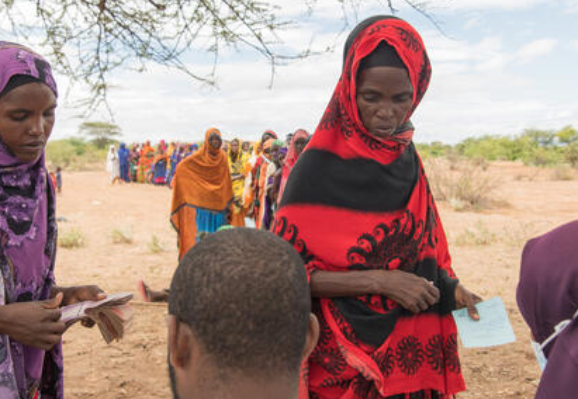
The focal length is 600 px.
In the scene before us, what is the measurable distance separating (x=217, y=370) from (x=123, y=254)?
10.7 m

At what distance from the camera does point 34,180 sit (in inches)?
90.4

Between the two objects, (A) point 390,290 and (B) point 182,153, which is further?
(B) point 182,153

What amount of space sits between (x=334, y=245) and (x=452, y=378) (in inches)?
28.4

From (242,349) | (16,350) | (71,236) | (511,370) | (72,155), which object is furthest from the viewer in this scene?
(72,155)

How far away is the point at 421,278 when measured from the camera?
7.48 feet

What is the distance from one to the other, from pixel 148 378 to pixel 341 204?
11.8ft

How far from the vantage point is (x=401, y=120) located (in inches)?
92.8

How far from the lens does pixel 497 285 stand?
333 inches

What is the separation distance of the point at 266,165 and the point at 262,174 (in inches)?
8.2

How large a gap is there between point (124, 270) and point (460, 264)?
216 inches

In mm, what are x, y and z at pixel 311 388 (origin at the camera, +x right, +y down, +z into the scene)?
(89, 748, 2364)

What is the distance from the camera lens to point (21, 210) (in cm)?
220

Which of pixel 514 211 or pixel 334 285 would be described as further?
pixel 514 211

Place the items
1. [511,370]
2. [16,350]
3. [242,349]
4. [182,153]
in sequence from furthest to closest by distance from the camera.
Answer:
1. [182,153]
2. [511,370]
3. [16,350]
4. [242,349]

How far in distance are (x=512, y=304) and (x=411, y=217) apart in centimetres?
569

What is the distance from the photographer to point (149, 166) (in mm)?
31388

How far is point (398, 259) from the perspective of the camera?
2.42m

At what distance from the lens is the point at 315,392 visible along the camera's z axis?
7.75 feet

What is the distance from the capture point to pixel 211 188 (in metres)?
9.03

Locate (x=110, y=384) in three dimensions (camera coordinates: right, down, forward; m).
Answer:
(-1.52, 1.58, 5.12)

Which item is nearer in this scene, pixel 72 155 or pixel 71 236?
pixel 71 236

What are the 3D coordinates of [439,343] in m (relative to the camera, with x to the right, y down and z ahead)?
(0.61, 0.58, 2.41)
